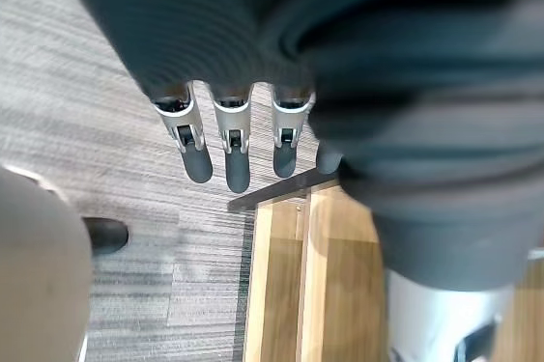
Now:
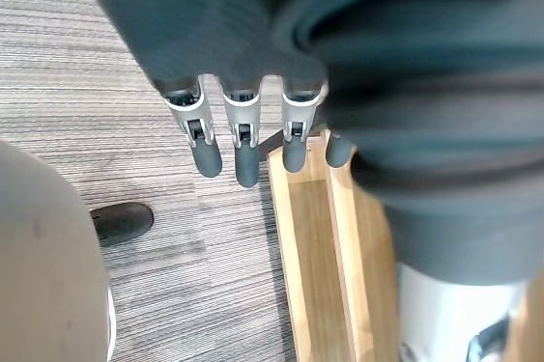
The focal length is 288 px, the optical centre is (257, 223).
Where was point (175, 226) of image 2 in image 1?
[147, 253]
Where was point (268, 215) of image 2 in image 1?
[244, 264]
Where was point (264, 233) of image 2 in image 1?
[236, 281]
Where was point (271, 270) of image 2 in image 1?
[234, 323]
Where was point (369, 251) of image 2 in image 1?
[332, 326]
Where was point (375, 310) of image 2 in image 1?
out of view
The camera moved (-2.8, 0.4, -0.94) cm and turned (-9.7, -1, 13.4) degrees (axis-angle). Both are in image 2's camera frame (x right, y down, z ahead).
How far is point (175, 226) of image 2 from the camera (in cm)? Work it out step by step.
Same point in image 1: (147, 253)
Lens distortion: small
With the camera's turn undone = (147, 253) rotated by (9.7, 1, -13.4) degrees = (158, 228)
Disparity in x = 158 - 175 = -17 px
Pixels from centre = 158 - 257 = -99 px
Depth = (focal length * move right - pixels from centre * move ahead) / disparity = (288 * (-2.8) - (-99) * (-0.94)) / (-17) = (-806.4 - 93.06) / (-17) = -899.46 / (-17) = 52.9 cm
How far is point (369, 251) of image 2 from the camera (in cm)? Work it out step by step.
Same point in image 1: (332, 326)
Lens distortion: small
With the camera's turn undone = (332, 326) rotated by (9.7, 1, -13.4) degrees = (350, 255)
Disparity in x = 350 - 369 = -19 px
Pixels from centre = 350 - 257 = 93 px
Depth = (focal length * move right - pixels from centre * move ahead) / disparity = (288 * (-2.8) - 93 * (-0.94)) / (-19) = (-806.4 - (-87.42)) / (-19) = -718.98 / (-19) = 37.8 cm
